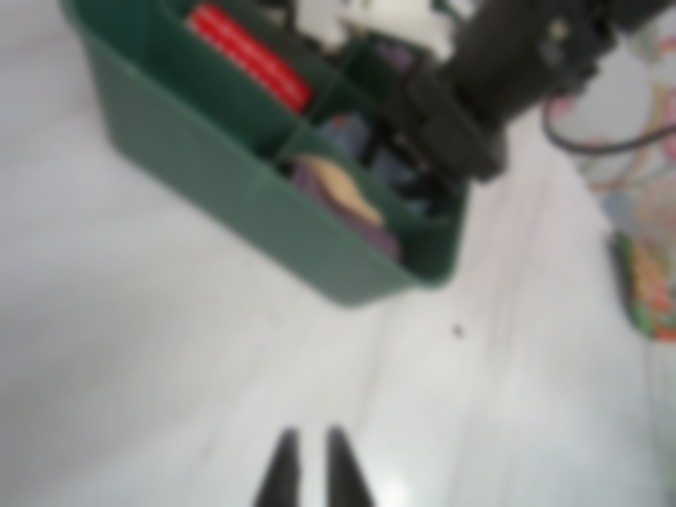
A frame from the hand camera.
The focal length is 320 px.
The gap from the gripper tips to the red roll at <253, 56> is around 22 centimetres.
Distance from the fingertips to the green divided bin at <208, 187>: 15 centimetres.
